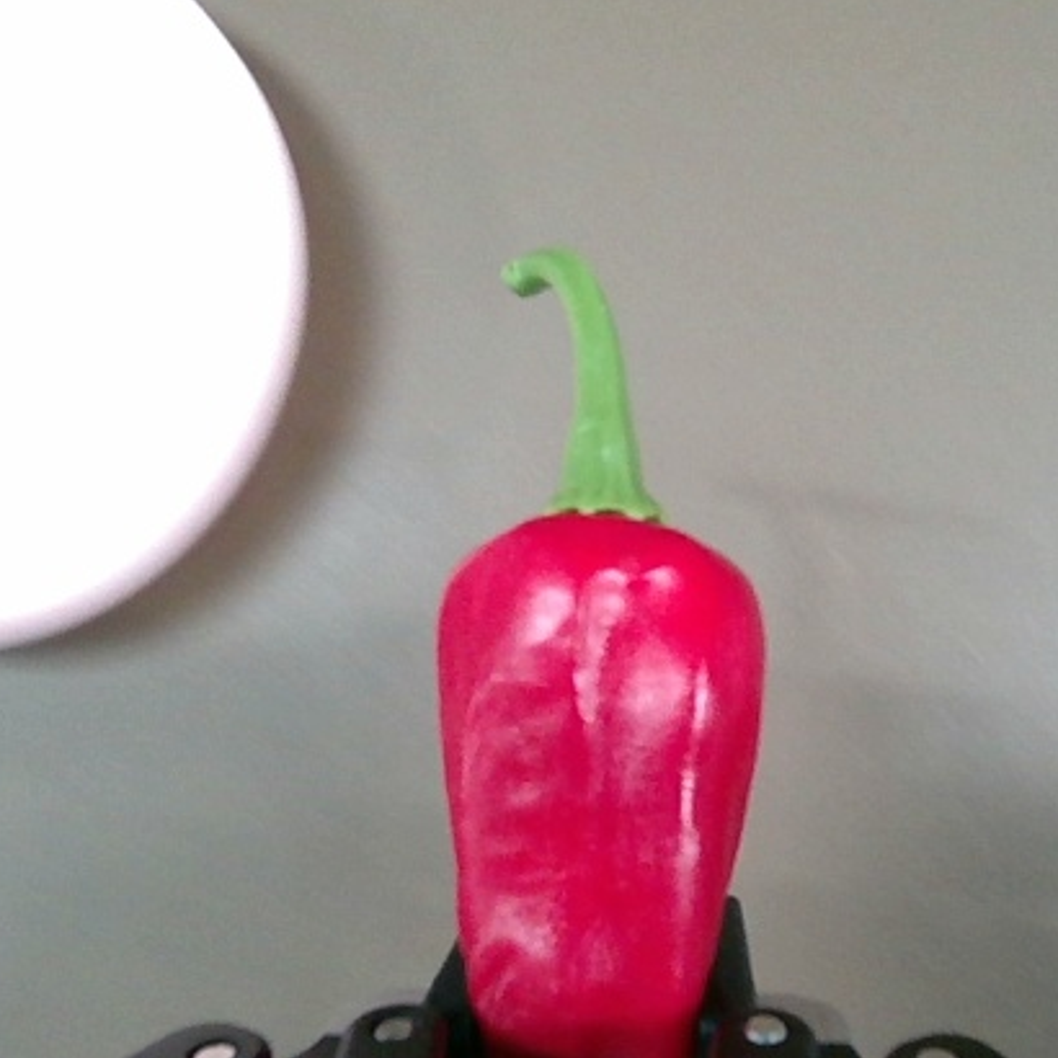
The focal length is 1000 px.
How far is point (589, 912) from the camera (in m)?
0.110
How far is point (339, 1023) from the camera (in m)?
0.273
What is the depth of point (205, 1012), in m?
0.276
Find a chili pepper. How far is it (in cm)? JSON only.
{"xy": [599, 638], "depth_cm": 10.4}
